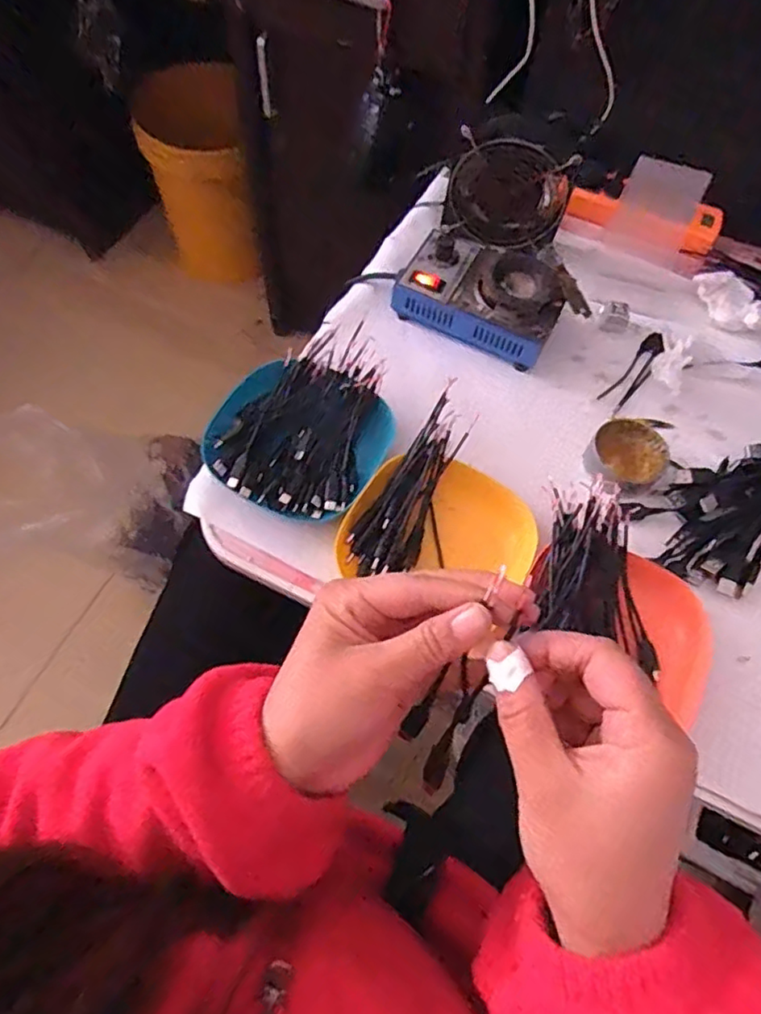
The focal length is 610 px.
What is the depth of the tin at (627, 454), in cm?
52.7
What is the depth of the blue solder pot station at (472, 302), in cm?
57.6
